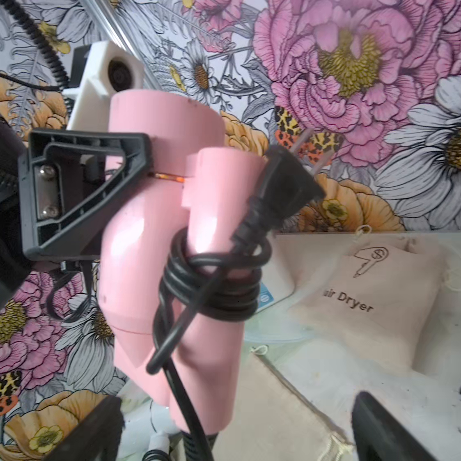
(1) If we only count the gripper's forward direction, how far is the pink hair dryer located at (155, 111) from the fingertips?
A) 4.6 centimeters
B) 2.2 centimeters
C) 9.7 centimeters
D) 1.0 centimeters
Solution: C
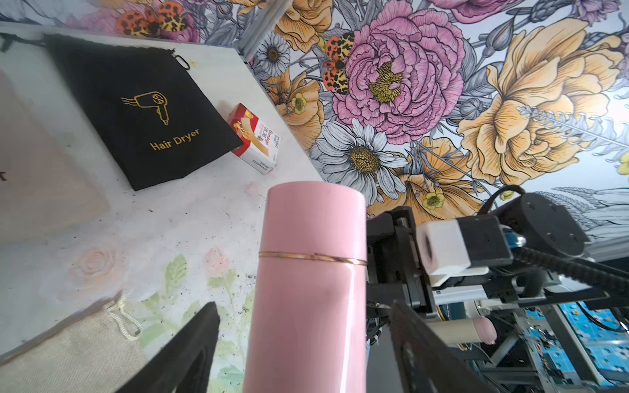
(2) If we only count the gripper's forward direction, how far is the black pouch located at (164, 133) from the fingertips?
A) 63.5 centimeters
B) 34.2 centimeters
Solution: B
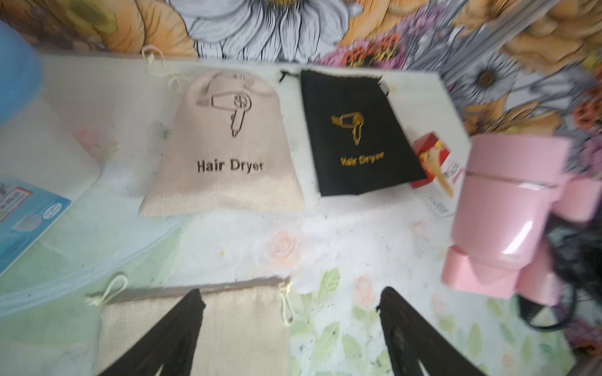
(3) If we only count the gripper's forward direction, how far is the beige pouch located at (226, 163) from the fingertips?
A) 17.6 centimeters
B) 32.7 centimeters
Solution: A
